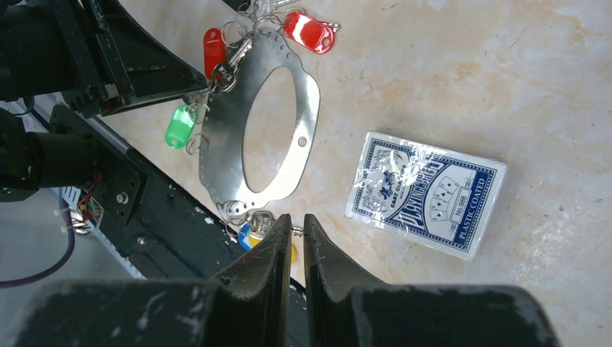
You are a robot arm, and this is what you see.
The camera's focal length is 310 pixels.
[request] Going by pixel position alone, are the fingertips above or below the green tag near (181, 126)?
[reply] The fingertips appear below the green tag near (181, 126) in the image.
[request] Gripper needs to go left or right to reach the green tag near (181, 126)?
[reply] Left, that's it.
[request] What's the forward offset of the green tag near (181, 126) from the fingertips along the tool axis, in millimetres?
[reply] Something like 162 millimetres.
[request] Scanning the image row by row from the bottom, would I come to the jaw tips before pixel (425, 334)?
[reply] No.
